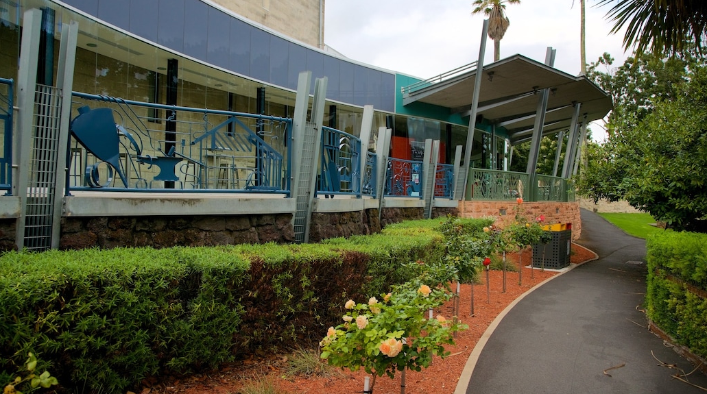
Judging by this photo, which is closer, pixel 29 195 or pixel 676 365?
pixel 29 195

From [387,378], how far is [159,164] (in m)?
3.48

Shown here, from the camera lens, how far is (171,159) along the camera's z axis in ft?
18.0

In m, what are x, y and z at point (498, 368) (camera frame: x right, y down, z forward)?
(1.70, 2.02, 5.55)

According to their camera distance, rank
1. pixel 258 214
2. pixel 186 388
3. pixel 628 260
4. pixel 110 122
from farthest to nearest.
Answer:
1. pixel 628 260
2. pixel 258 214
3. pixel 110 122
4. pixel 186 388

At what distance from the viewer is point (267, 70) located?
1585 cm

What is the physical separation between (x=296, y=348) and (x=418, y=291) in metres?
1.71

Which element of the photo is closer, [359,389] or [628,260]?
[359,389]

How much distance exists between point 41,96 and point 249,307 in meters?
2.72

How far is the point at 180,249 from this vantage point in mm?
4608

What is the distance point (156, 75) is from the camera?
43.0 ft

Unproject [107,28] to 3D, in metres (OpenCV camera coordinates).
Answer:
(-5.79, -3.97, 11.10)

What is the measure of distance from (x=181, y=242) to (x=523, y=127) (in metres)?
31.1

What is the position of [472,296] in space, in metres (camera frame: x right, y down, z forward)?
(2.02, 1.68, 7.98)

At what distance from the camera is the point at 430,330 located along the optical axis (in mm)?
3718

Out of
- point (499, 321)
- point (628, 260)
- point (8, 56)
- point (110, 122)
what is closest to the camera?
point (110, 122)

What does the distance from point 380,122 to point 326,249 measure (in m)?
16.1

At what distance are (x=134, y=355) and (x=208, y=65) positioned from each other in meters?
11.7

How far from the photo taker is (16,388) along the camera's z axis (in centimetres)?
300

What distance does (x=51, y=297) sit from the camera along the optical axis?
315cm

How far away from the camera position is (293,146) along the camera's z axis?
21.2 ft

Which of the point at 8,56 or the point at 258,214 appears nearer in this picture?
the point at 258,214

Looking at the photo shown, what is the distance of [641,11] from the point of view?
20.5ft
